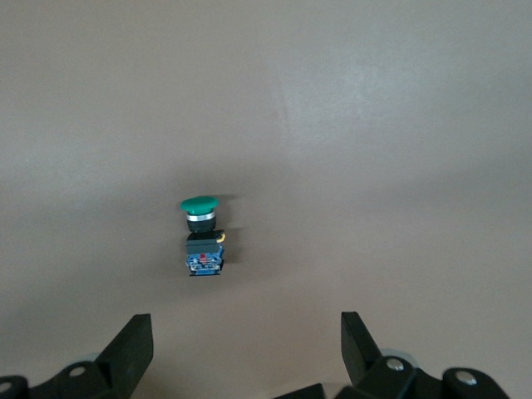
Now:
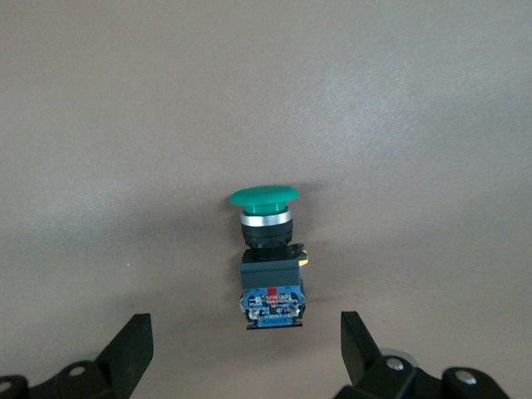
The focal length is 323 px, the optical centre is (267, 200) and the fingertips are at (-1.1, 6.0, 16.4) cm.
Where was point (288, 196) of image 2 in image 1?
[213, 204]
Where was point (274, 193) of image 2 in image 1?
[205, 202]
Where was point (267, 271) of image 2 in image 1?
[200, 245]
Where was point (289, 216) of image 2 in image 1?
[213, 215]
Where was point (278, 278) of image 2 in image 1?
[207, 249]
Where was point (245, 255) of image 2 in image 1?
[189, 236]
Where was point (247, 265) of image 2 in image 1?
[189, 241]
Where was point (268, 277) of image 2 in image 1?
[201, 248]
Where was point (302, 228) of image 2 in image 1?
[221, 220]
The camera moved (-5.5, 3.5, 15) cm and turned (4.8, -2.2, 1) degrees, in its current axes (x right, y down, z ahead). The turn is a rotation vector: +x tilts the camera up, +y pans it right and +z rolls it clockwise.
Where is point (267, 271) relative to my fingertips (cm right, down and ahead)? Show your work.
In image 1: (200, 245)
Lens distortion: small
With the camera's turn undone = (200, 245) rotated by (-4.8, 2.2, -1) degrees = (213, 274)
Parallax in x = 213 − 267 = -54 px
Pixels from centre = 213 − 267 = -54 px
Depth = (focal length × move right − pixels from centre × move ahead) / parallax = (323 × (-5.5) − (-54) × 15) / (-54) = (-1776.5 − (-810)) / (-54) = -966.5 / (-54) = 17.9 cm
Right of the camera = (x − centre x) × depth / focal length = (267 − 267) × 17.9 / 323 = 0.0 cm
Down from the camera = (y − centre y) × depth / focal length = (271 − 200) × 17.9 / 323 = 3.9 cm
From the fingertips = (right, down, depth) − fingertips = (0.0, 3.9, 17.9) − (-1.1, 6.0, 16.4) = (1.1, -2.1, 1.5) cm
If I closed now, would that point be between the fingertips? no
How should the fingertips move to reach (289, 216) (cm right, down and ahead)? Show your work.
In image 1: (213, 215)
Lens distortion: small
With the camera's turn undone = (213, 215) rotated by (-4.8, 2.2, -1) degrees = (226, 243)
Parallax in x = 226 − 289 = -63 px
Pixels from centre = 226 − 267 = -41 px
Depth = (focal length × move right − pixels from centre × move ahead) / parallax = (323 × (-5.5) − (-41) × 15) / (-63) = (-1776.5 − (-615)) / (-63) = -1161.5 / (-63) = 18.4 cm
Right of the camera = (x − centre x) × depth / focal length = (289 − 267) × 18.4 / 323 = 1.3 cm
Down from the camera = (y − centre y) × depth / focal length = (216 − 200) × 18.4 / 323 = 0.9 cm
From the fingertips = (right, down, depth) − fingertips = (1.3, 0.9, 18.4) − (-1.1, 6.0, 16.4) = (2.4, -5.1, 2.0) cm
If I closed now, would that point be between the fingertips? no
